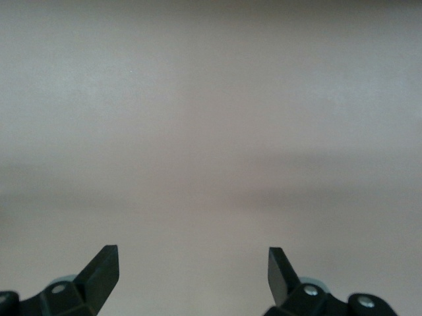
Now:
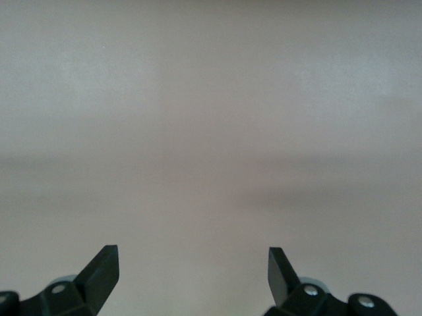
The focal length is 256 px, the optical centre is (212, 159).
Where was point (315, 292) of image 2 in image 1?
on the gripper
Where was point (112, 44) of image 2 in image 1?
[140, 67]
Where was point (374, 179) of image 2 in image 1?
[411, 206]
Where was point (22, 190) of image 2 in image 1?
[44, 215]
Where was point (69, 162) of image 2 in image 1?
[93, 187]
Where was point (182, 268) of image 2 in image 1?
[206, 297]
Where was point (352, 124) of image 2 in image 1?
[388, 149]
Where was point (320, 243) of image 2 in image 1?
[352, 272]
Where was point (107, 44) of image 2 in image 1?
[134, 67]
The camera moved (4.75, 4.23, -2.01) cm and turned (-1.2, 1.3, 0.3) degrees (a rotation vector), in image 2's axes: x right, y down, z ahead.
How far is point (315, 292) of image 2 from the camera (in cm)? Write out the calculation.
In image 1: it moves with the camera, so can't triangulate
Depth by eye ≈ 10.1 cm
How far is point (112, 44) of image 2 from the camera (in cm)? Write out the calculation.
In image 1: (140, 67)
Lens distortion: small
With the camera's turn undone = (140, 67) rotated by (1.2, -1.3, -0.3) degrees = (133, 61)
Parallax in x = 133 − 112 = 21 px
Pixels from centre = 133 − 212 = -79 px
Depth = (focal length × move right − pixels from centre × move ahead) / parallax = (256 × 4.75 − (-79) × (-2.01)) / 21 = (1216 − 158.79) / 21 = 1057.21 / 21 = 50.3 cm
